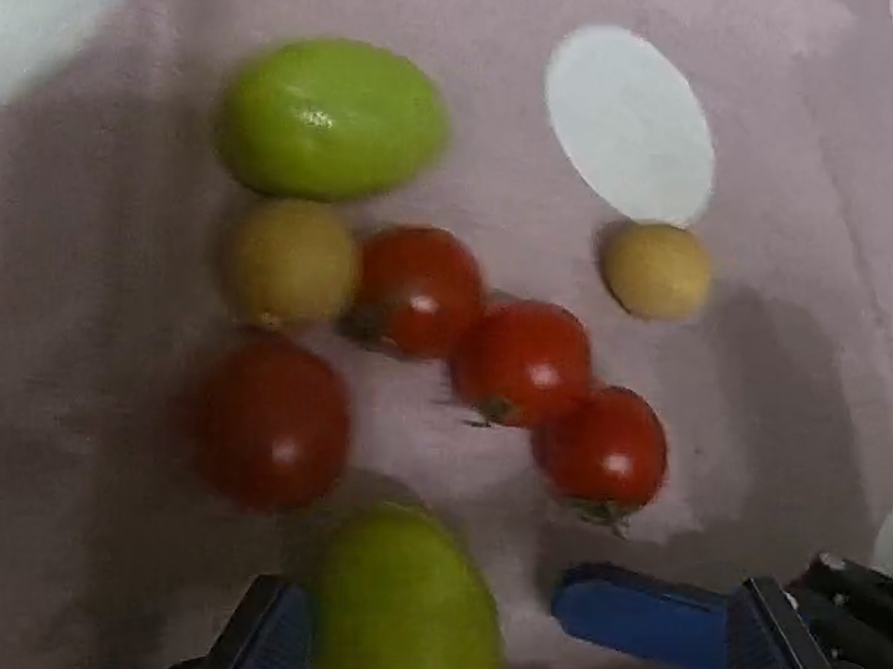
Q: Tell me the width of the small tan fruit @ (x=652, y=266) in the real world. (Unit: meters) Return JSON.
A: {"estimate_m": 0.029}
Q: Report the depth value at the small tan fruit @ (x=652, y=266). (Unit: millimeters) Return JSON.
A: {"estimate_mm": 191}
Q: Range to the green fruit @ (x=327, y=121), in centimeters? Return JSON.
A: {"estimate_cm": 13.3}
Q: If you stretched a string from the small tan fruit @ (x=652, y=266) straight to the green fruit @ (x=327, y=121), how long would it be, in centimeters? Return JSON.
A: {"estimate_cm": 9.2}
